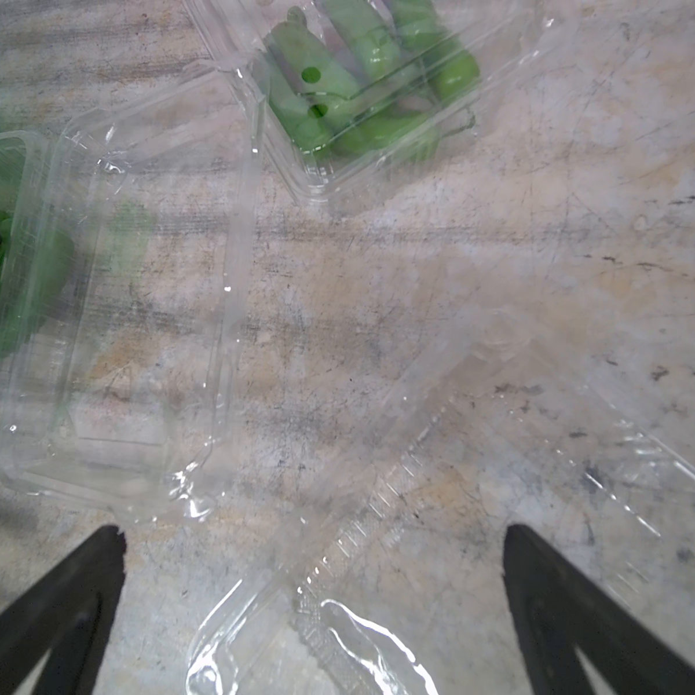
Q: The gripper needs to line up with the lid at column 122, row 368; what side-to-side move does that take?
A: About 0.115 m to the left.
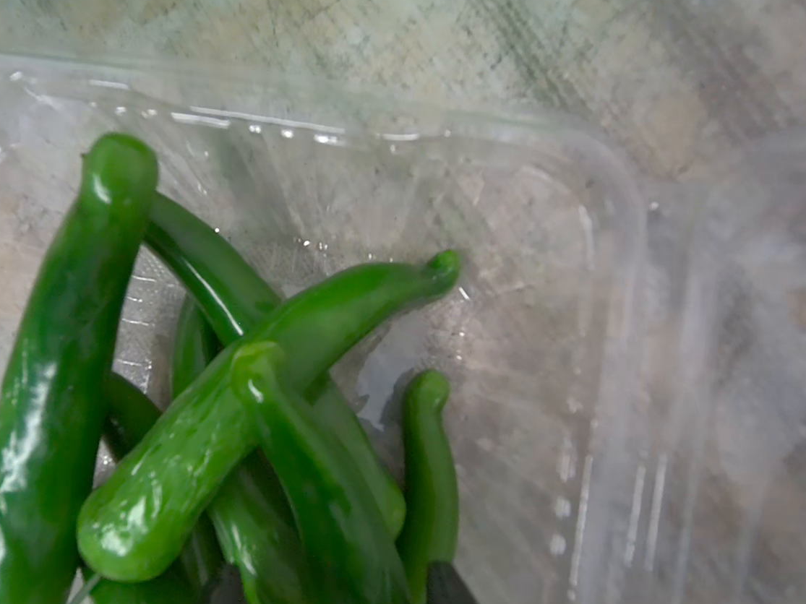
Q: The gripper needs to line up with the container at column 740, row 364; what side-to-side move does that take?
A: About 0.110 m to the right.
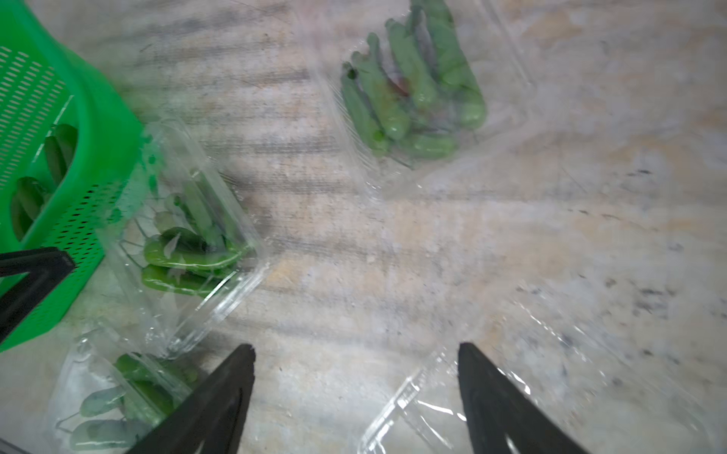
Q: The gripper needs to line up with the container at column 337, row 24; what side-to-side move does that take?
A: About 0.021 m to the left.
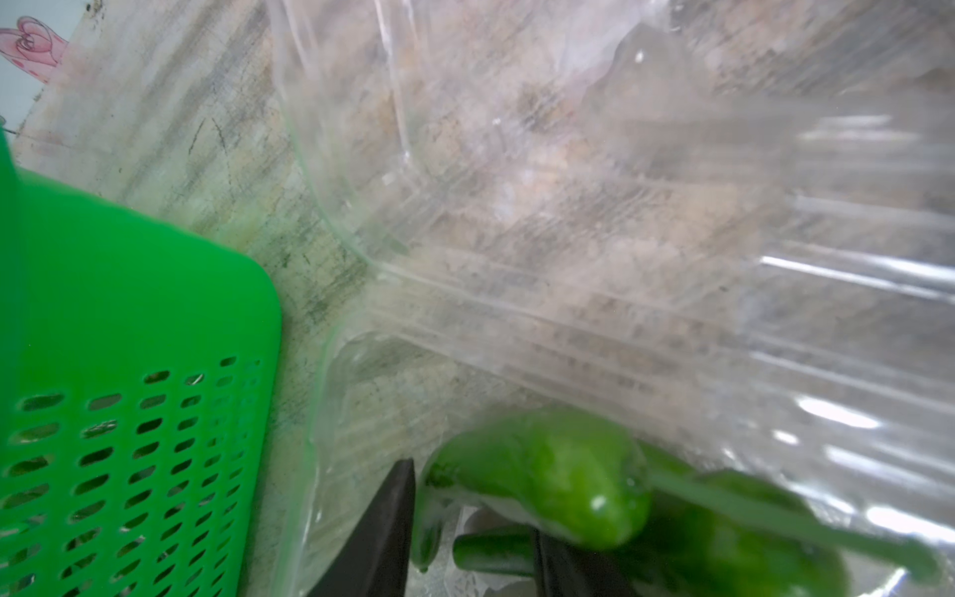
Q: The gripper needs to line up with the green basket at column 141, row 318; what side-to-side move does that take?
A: About 0.101 m to the left.
